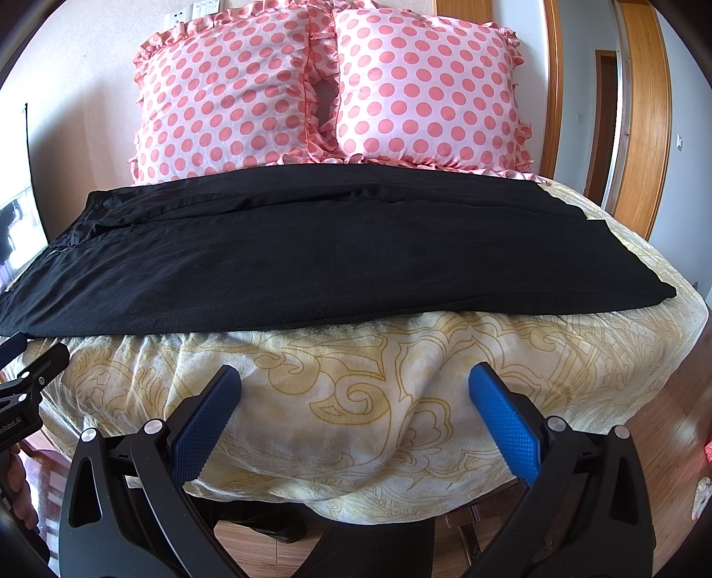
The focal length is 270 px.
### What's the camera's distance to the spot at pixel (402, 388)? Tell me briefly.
The spot at pixel (402, 388) lies at roughly 106 mm from the camera.

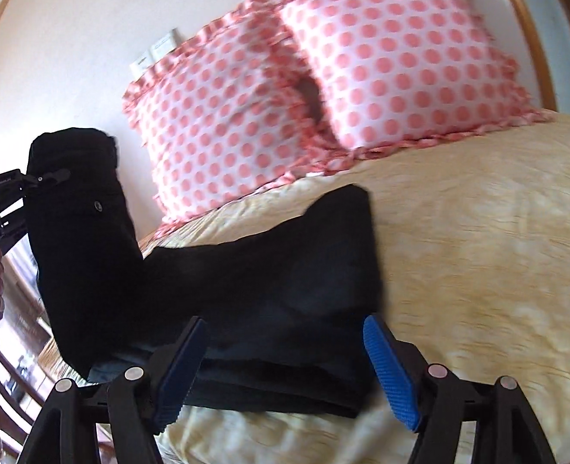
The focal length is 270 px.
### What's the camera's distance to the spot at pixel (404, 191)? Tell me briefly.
The spot at pixel (404, 191) lies at roughly 306 mm from the camera.

